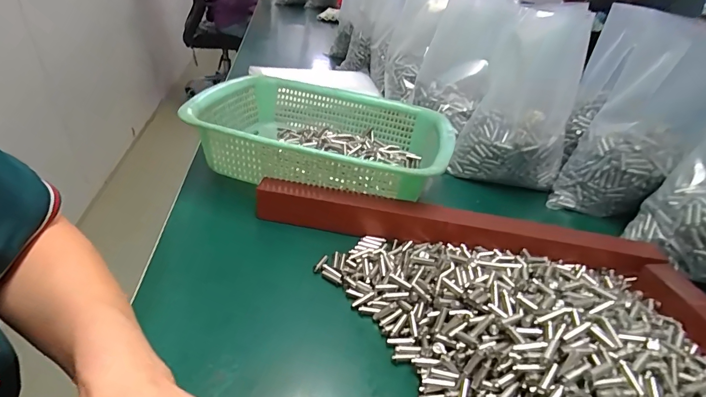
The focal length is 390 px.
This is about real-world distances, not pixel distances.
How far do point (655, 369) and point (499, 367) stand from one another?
3.65 inches

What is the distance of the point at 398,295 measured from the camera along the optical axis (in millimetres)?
319

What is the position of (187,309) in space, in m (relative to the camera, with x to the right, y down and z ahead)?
(-0.182, 0.122, 0.425)

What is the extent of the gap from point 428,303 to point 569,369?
10.5 centimetres

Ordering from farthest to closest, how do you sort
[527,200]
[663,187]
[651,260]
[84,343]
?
[527,200], [663,187], [651,260], [84,343]

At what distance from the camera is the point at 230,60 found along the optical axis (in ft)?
8.60

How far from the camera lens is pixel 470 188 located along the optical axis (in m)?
0.55

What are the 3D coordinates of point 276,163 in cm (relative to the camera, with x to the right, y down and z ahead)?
(-8.0, -3.6, 40.5)

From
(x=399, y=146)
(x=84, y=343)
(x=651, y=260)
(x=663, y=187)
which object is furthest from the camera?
(x=399, y=146)

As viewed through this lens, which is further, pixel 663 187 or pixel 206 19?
pixel 206 19

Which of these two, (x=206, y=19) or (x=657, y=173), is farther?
(x=206, y=19)

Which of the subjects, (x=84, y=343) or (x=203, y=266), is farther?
(x=203, y=266)

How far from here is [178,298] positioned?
42.5 cm

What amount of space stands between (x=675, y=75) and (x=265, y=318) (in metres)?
0.49

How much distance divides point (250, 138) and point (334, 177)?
0.09 meters

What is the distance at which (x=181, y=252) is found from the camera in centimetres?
42.8

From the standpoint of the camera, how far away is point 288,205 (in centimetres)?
39.7

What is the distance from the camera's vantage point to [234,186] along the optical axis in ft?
1.45

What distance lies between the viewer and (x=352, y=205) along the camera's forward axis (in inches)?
15.27

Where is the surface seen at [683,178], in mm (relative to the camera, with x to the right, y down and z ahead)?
(334, -20, 391)

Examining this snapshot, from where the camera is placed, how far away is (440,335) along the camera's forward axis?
287 mm

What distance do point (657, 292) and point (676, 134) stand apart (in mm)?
201

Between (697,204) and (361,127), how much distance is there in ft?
1.29
